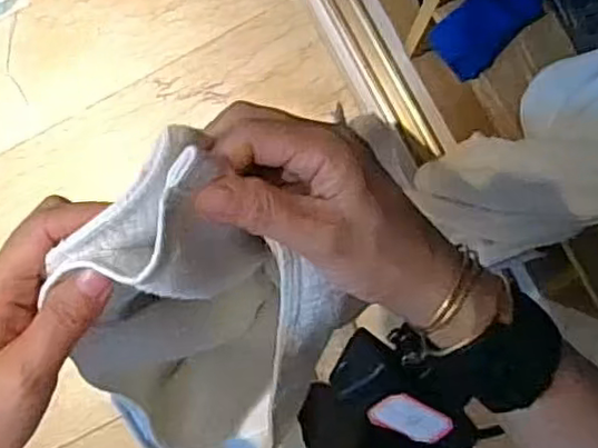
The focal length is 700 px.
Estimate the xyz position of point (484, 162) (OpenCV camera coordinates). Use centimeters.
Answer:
(25.0, -8.5, 96.3)

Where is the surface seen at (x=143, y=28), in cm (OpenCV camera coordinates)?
(-30.9, -38.7, 135.0)

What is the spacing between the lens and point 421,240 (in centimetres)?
28.0

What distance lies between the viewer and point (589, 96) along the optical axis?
79.2 centimetres

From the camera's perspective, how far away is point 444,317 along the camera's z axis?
28.8cm

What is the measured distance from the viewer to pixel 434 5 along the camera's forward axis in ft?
3.058

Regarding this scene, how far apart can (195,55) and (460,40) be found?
1.970ft

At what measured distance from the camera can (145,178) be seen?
9.78 inches

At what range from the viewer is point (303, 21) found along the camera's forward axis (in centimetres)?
133.5

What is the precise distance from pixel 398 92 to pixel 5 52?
78.8cm

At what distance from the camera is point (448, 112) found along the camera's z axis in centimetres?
120.8

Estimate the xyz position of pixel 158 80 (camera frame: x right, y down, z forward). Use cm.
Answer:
(-27.6, -28.2, 134.6)

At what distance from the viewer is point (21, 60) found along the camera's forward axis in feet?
4.488

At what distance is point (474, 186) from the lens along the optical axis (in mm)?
932
